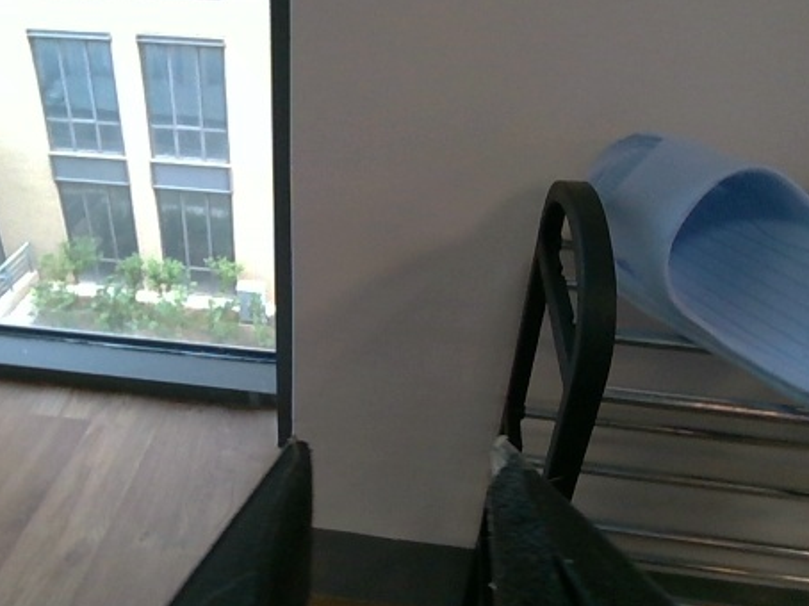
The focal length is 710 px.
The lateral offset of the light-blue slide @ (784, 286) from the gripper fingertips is 23.7 cm to the right.
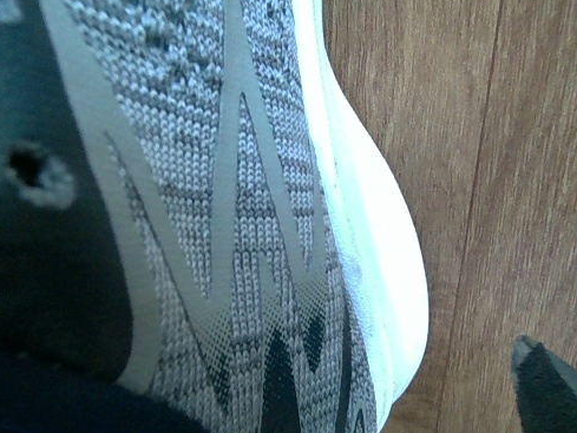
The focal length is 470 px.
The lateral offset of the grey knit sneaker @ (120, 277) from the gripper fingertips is 2.8 cm to the left.
